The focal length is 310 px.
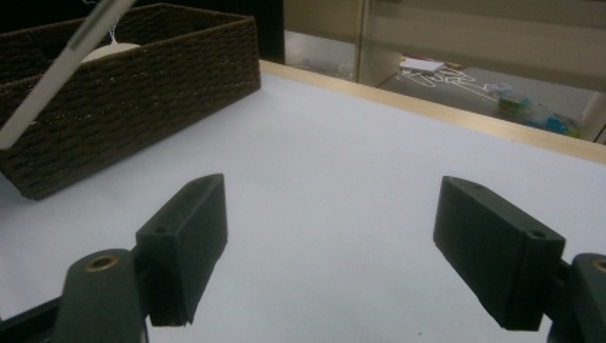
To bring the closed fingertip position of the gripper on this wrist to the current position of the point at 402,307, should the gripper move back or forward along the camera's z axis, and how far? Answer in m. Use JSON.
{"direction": "forward", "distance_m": 0.126}

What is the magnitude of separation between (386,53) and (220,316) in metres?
2.110

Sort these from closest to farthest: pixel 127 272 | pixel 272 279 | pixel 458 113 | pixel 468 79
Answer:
pixel 127 272 → pixel 272 279 → pixel 458 113 → pixel 468 79

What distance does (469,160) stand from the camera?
379 millimetres

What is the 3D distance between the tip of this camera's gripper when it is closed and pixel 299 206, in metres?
0.216

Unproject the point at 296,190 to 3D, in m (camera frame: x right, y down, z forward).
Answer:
(-0.007, 0.021, 0.346)

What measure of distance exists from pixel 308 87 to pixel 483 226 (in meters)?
0.506

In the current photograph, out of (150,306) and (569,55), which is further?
(569,55)

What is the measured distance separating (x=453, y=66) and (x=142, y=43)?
2.335 m

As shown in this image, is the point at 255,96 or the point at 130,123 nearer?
the point at 130,123

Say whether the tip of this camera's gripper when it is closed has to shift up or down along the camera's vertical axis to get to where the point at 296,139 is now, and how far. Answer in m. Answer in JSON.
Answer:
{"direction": "up", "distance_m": 0.051}

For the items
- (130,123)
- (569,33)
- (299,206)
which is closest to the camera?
(299,206)

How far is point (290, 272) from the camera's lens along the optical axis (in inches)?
10.47

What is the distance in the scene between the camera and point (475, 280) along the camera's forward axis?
3.33 inches

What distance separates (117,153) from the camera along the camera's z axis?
0.389 m

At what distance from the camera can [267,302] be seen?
0.245 m

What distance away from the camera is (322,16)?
1.846 metres

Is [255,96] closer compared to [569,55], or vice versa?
[255,96]

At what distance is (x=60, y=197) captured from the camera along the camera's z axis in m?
0.347

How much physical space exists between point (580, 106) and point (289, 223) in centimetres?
227.6

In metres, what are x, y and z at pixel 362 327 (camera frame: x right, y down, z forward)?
(0.044, 0.115, 0.227)

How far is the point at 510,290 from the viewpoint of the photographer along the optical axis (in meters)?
0.072

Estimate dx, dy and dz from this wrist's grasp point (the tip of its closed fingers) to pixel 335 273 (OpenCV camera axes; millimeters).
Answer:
(19, 80, 151)

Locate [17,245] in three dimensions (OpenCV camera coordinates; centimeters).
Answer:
(-27.3, 7.1, 29.6)

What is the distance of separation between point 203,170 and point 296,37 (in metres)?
2.426

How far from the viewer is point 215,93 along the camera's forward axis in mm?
481

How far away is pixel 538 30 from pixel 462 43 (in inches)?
11.73
